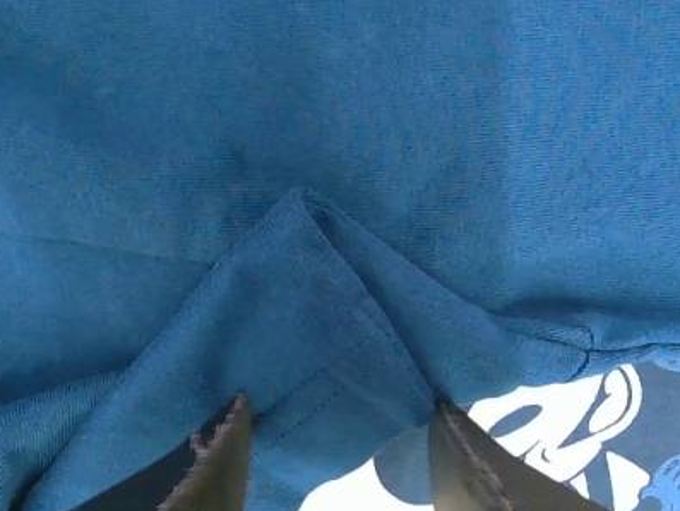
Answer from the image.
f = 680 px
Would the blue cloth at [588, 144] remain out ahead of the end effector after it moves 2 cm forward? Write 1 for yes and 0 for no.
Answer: 1
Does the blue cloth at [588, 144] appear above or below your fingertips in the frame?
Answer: above
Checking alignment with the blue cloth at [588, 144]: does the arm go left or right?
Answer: right
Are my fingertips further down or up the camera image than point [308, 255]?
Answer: down
